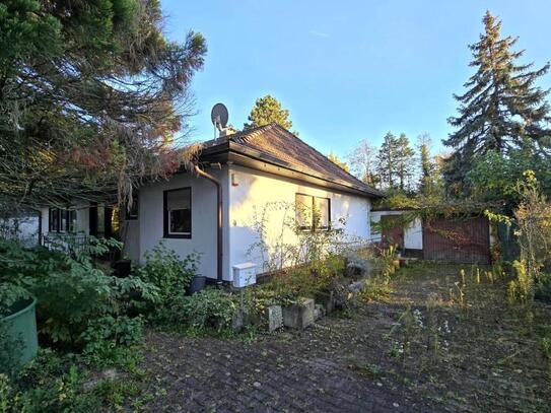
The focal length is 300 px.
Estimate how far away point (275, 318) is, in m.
4.363
